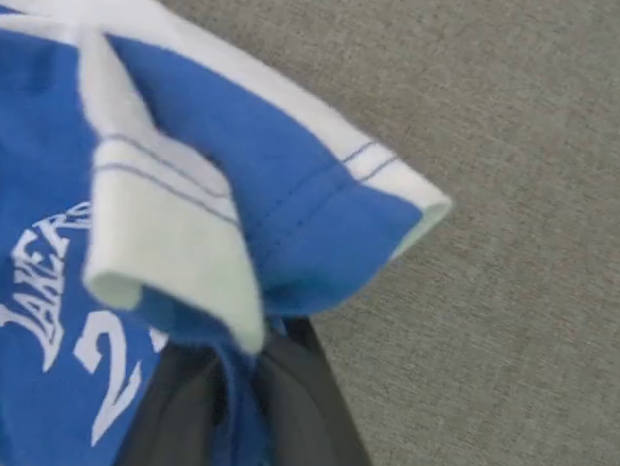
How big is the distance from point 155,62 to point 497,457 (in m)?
0.167

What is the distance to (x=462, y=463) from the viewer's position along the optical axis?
186 mm

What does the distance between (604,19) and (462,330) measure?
120 mm

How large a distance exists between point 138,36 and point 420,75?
0.301 ft

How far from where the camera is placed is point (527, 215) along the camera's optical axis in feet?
0.609

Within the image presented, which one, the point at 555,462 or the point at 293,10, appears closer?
the point at 293,10

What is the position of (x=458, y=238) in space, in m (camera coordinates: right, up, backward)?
(0.048, -0.002, -0.180)

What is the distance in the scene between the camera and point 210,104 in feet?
0.421

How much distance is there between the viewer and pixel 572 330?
191mm

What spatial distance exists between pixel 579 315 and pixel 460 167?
0.215ft

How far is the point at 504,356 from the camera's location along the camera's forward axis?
186 mm

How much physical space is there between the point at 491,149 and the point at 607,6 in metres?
0.070

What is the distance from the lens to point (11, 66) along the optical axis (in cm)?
13.0

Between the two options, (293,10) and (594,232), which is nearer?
(293,10)

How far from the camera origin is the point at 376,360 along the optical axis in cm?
17.7

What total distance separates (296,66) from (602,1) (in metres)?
0.114

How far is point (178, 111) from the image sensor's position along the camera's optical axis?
0.127 metres

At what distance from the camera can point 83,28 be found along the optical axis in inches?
5.19

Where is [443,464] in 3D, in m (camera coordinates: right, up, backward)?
(0.043, -0.076, -0.184)

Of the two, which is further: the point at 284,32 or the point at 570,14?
the point at 570,14

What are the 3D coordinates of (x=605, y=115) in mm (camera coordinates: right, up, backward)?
(101, 41, -192)
